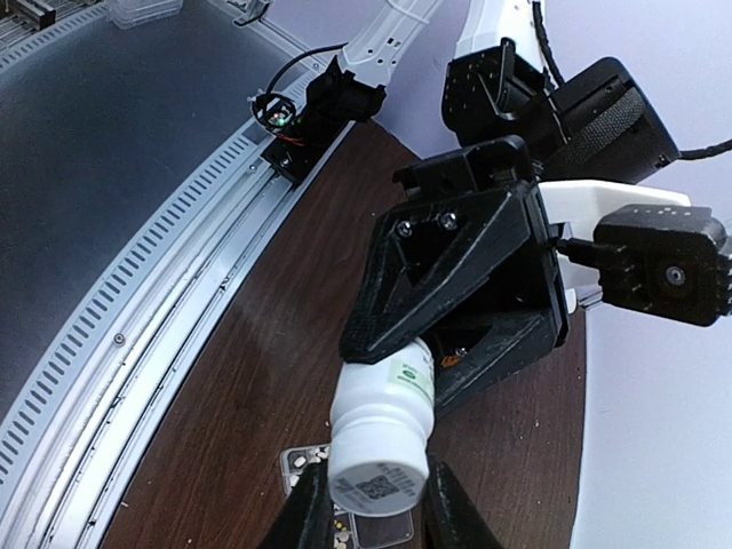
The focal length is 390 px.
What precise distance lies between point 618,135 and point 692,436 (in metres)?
0.661

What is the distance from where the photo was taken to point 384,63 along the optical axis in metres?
0.422

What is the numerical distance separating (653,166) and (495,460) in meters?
0.487

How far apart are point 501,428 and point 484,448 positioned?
54 mm

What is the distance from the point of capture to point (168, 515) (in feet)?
0.893

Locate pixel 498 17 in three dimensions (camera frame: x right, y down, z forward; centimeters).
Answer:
(9.0, -18.1, 22.6)

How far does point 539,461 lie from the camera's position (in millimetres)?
561

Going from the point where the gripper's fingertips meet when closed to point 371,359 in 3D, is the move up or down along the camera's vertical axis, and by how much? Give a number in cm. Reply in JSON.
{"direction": "up", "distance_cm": 3.0}

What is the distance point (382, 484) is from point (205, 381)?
322 millimetres

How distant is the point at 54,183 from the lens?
1.048ft

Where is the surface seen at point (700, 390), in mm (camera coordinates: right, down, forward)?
(616, 223, 520)

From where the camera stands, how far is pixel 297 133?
1.744 feet

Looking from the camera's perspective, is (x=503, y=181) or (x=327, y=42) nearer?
(x=503, y=181)

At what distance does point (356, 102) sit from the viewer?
1.512 feet

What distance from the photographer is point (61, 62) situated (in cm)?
36.3

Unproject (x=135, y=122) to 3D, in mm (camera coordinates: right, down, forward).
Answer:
(-298, -188, 404)

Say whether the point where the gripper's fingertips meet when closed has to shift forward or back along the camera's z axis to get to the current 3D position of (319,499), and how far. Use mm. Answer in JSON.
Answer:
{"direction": "back", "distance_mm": 21}

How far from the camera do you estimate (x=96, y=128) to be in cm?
36.9

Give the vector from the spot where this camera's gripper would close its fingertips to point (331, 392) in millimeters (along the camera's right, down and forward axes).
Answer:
(-47, 81, 328)

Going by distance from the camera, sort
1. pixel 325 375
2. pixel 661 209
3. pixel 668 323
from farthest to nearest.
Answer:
pixel 668 323 → pixel 325 375 → pixel 661 209

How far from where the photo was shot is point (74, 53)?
0.379m

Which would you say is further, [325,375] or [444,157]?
[325,375]

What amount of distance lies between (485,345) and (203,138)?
1.496ft

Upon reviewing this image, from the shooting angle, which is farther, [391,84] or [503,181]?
[391,84]

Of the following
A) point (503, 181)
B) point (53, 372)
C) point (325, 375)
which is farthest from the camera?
point (325, 375)

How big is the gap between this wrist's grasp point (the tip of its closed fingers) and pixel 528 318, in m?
0.087

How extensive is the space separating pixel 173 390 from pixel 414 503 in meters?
0.321
